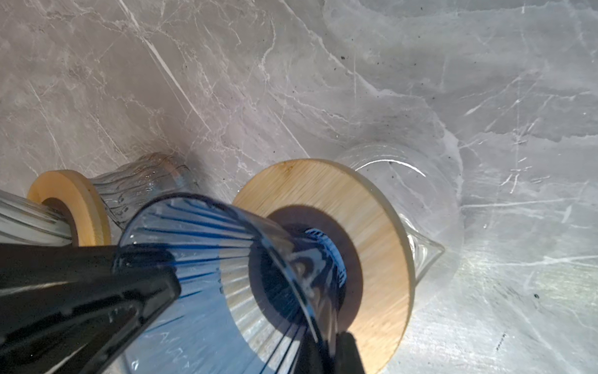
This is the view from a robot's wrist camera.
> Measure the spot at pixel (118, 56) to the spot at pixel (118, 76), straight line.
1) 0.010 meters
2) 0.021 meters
2
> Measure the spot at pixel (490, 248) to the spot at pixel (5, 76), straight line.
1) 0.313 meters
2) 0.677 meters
2
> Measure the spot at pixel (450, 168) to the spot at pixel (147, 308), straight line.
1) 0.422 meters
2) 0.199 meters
2
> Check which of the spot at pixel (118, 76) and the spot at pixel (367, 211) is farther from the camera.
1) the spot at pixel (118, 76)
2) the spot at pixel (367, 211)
1
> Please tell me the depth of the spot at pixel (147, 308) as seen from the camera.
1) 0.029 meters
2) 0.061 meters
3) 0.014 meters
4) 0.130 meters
4
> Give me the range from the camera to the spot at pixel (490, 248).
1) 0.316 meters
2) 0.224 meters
2
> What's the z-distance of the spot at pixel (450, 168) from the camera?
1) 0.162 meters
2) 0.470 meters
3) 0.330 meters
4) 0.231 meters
4
